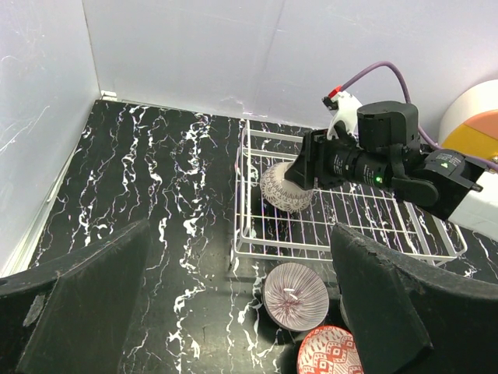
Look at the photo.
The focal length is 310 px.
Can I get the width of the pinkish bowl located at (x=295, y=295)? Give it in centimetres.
11.0 cm.
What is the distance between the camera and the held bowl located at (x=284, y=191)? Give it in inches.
23.2 in.
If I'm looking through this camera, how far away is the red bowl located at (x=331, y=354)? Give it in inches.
19.2 in.
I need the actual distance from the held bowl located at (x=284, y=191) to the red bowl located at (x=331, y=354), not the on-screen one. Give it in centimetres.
28.9 cm.
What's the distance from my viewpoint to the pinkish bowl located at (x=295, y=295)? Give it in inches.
21.2 in.
